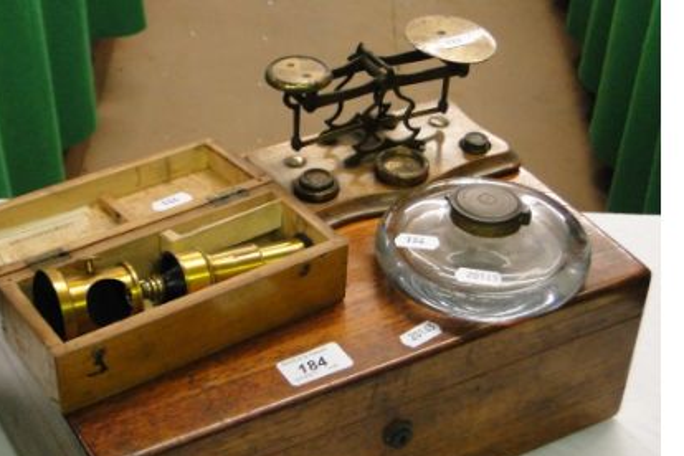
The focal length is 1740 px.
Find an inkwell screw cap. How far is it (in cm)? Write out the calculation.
Pixel: (488, 210)
Endpoints: (448, 200), (529, 218)
Apparent span = √((529 − 448)² + (218 − 200)²) = 83 px
Physical span ≈ 4.8 cm
Distance = focal length × physical span / apparent span = 1740 × 4.8 / 83 = 100.6 cm
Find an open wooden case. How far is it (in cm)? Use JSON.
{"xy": [139, 238], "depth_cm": 99.8}
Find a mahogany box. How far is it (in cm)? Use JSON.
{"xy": [237, 399], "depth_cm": 94.7}
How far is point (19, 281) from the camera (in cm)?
96.2
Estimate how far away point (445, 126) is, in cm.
115.6
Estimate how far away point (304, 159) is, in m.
1.106
